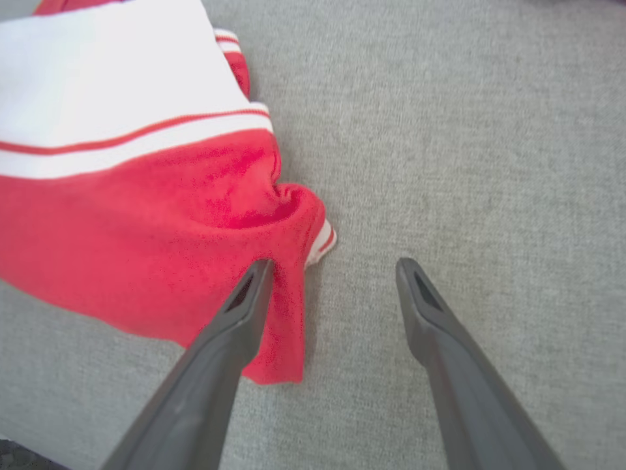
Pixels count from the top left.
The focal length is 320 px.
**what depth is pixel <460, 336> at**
About 0.075 m

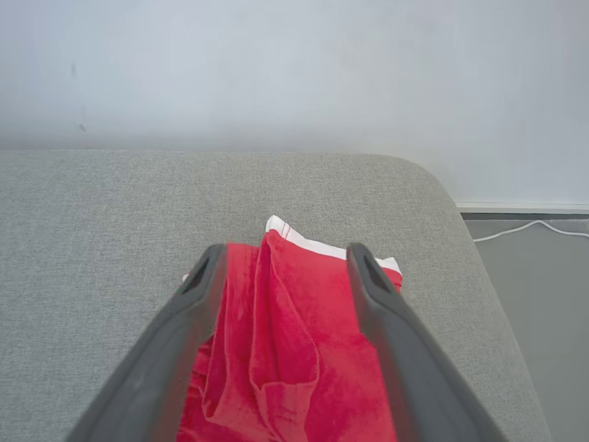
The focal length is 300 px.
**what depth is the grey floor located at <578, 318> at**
About 0.636 m

